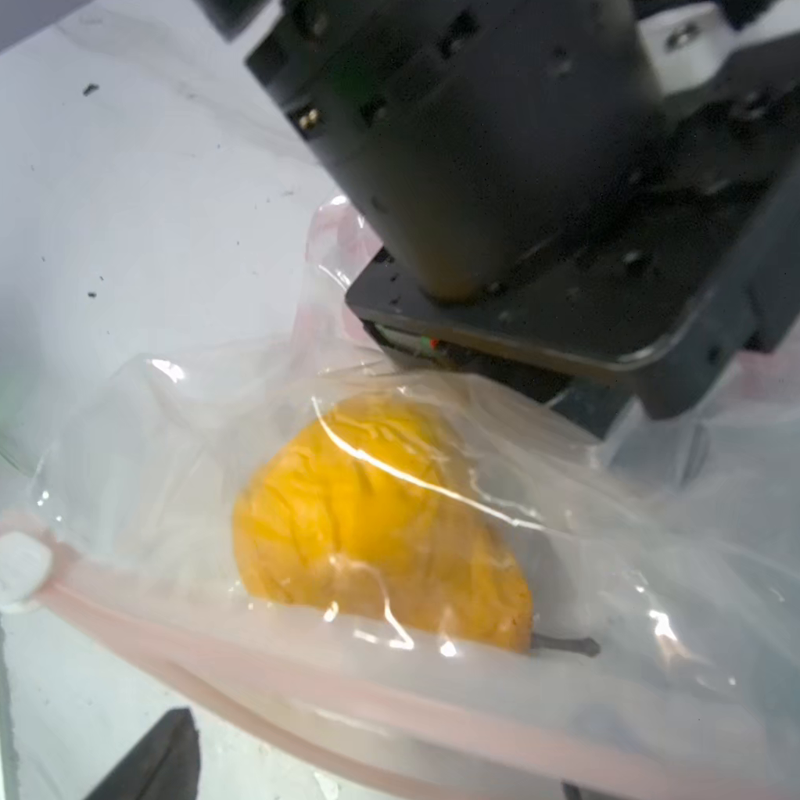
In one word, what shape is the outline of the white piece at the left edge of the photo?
Round
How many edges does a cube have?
A cube has twelve edges.
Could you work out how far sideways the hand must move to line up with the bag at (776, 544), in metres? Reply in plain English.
The left-right offset of the bag at (776, 544) with respect to the end effector is 0.120 m right.
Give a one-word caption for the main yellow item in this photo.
Pear
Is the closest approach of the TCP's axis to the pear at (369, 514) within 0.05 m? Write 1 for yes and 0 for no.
1
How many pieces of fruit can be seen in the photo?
There is one piece of fruit.
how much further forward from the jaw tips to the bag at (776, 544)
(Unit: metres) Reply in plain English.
For the fingertips to be even with the bag at (776, 544), the arm must advance 0.069 m.
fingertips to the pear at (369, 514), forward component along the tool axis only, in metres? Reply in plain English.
The remaining forward travel before the fingers are even with the pear at (369, 514) is 0.038 m.
